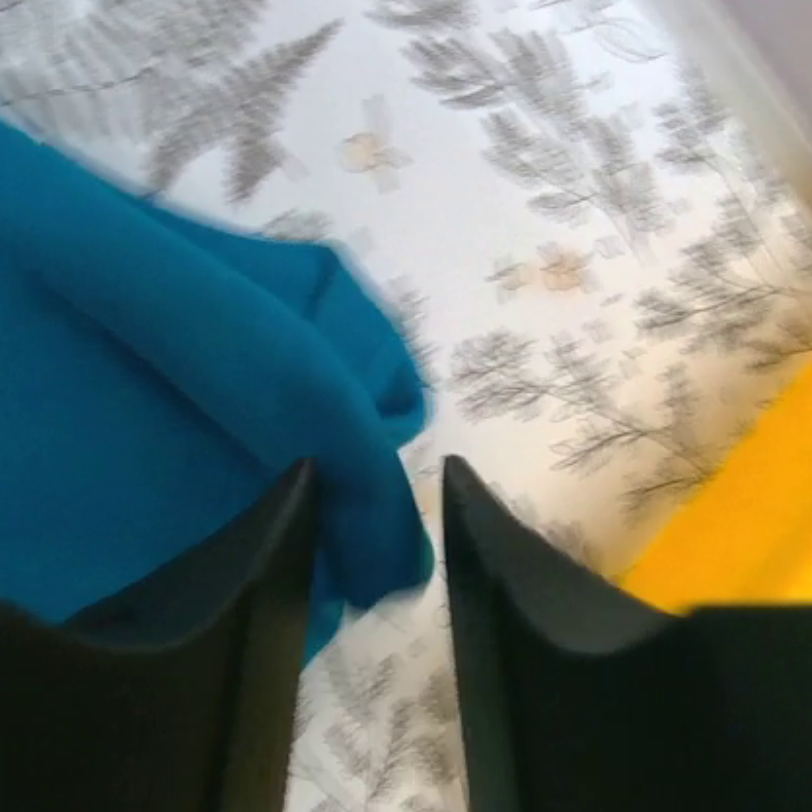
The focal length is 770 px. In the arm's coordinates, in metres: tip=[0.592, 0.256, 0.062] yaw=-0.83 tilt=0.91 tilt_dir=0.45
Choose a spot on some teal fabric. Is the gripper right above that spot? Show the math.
Teal fabric: at (36, 374)
Going straight down, the gripper lands at: (376, 470)
Error right in the picture ≈ -0.063 m
Error up in the picture ≈ 0.018 m
Picture right, in the arm's axes = (cos(yaw), sin(yaw)) = (cos(-0.83), sin(-0.83)) = (0.675, -0.738)
Picture up, in the arm's axes = (-sin(yaw), cos(yaw)) = (0.738, 0.675)
Move = error right · picture right + error up · picture up = -0.063 · (0.675, -0.738) + 0.018 · (0.738, 0.675) = (-0.029, 0.059) m
Goal = tip + move = (0.592, 0.256) + (-0.029, 0.059) = (0.563, 0.315) m
Distance to move = √((-0.029)² + 0.059²) = 0.066 m
Lined up (within 0.02 m)? 0.066 ≥ 0.02, so no
